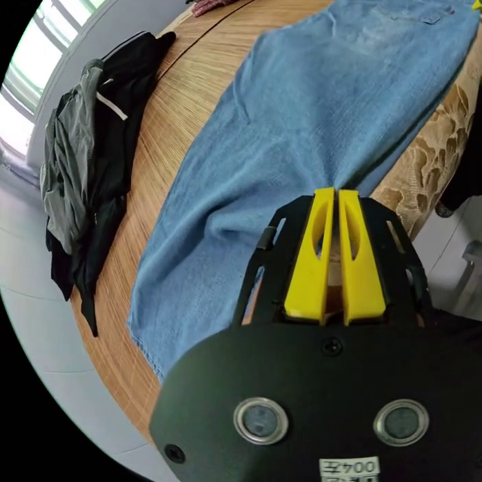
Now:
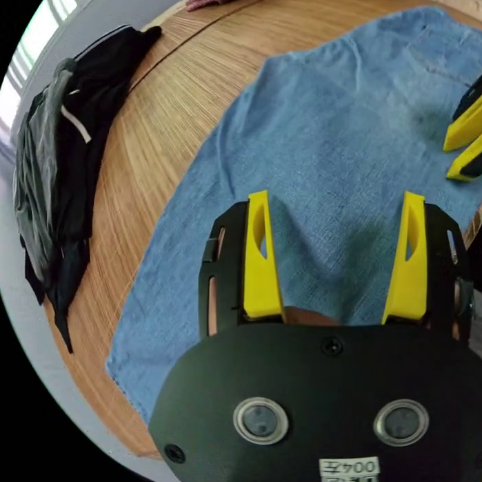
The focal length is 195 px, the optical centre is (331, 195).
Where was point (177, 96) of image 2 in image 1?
[209, 66]
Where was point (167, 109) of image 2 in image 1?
[202, 75]
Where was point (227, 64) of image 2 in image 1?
[248, 38]
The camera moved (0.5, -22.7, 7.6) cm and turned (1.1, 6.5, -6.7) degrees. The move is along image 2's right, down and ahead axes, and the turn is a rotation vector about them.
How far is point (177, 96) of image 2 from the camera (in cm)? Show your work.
In image 1: (209, 66)
Lens distortion: too large to triangulate
Depth by eye: about 42.2 cm
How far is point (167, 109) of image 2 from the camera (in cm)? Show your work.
In image 1: (202, 75)
Lens distortion: too large to triangulate
Depth by eye: about 41.0 cm
